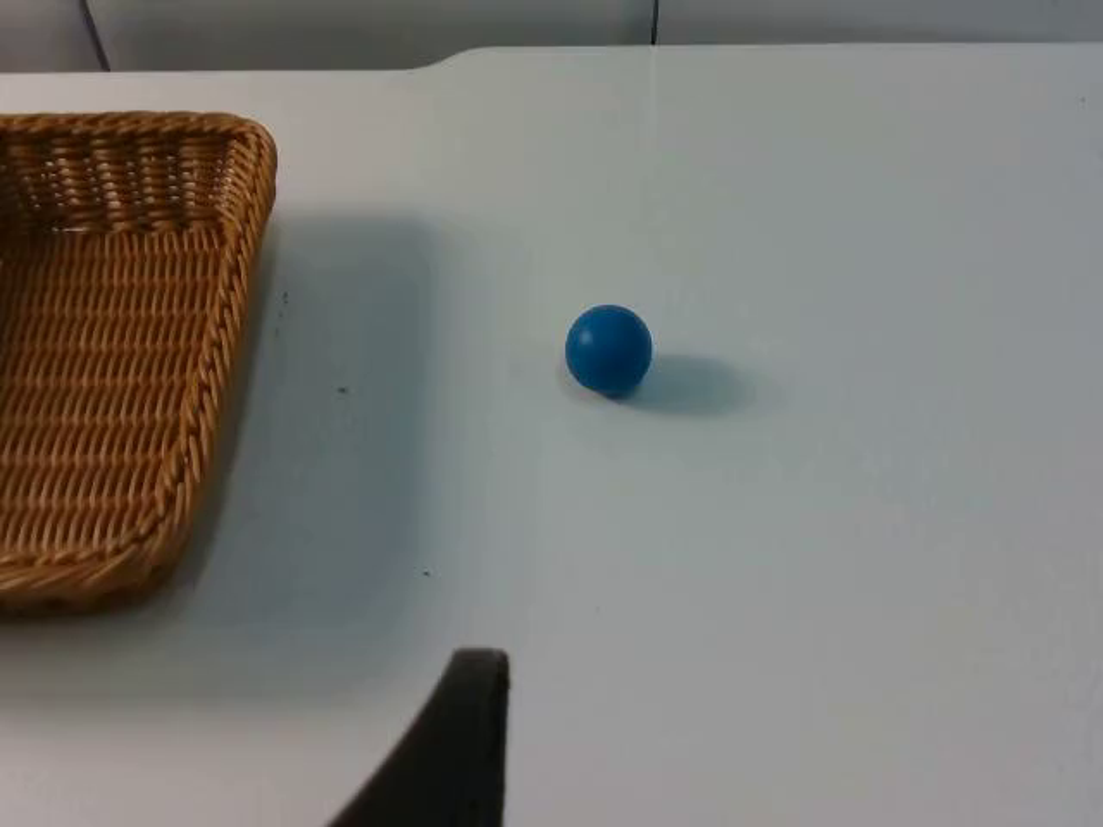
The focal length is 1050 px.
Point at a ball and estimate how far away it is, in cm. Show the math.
Location: (609, 352)
Edge pixels: (569, 329), (648, 368)
Span in the image = √((648 − 569)² + (368 − 329)²) = 88 px
Actual span ≈ 4.2 cm
Depth = focal length × actual span ÷ span in the image = 1050 × 4.2 ÷ 88 = 50.1 cm
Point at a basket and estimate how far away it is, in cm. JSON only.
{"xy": [121, 345], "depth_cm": 52.6}
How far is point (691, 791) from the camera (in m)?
0.389
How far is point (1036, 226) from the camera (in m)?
0.603
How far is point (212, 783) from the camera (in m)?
0.392
